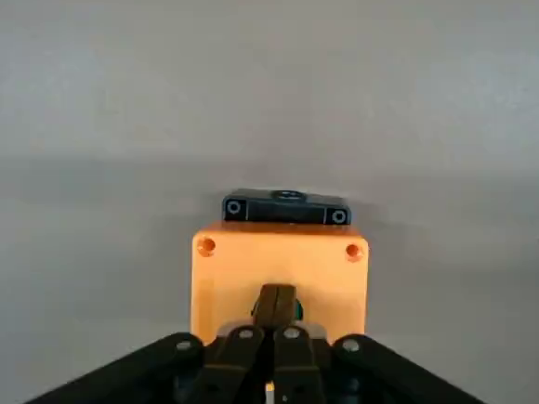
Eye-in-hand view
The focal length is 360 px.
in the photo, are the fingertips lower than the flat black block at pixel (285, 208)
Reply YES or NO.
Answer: YES
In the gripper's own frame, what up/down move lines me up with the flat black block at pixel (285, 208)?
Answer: up: 3.5 centimetres
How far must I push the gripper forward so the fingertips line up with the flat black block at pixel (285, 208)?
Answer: 4.2 centimetres
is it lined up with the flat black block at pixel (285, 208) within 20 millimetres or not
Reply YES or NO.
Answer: NO
